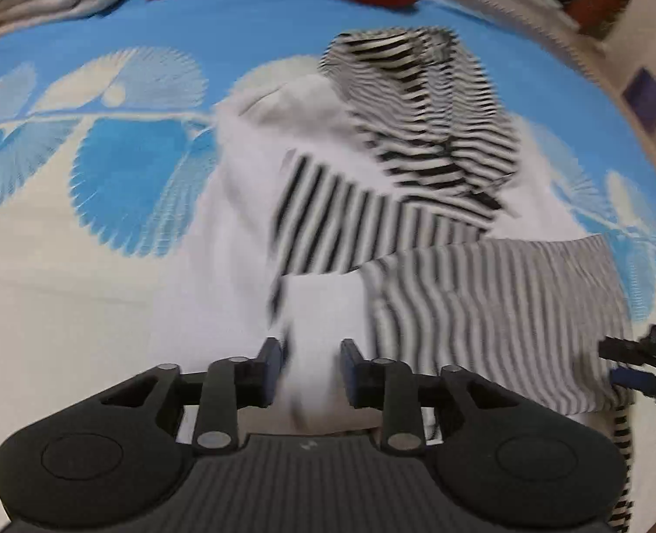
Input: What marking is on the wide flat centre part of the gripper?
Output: It has fine parallel ridges running along it.
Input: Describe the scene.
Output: A white garment with black-and-white striped parts lies on a blue and cream fabric surface printed with shells. A black two-fingered gripper reaches in from the bottom of the view. Part of another dark object shows at the right edge.
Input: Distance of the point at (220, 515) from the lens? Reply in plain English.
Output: About 39 millimetres.
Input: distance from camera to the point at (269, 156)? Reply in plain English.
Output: The camera is 249 millimetres from the point at (269, 156).
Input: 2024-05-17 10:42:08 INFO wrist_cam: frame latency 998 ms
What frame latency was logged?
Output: The logged frame latency was 998 ms.
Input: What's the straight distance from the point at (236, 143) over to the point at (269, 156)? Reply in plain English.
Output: I get 33 millimetres.
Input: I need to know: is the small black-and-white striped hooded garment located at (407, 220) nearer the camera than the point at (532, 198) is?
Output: Yes.
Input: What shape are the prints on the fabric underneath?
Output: They are fan-shaped, like seashells.
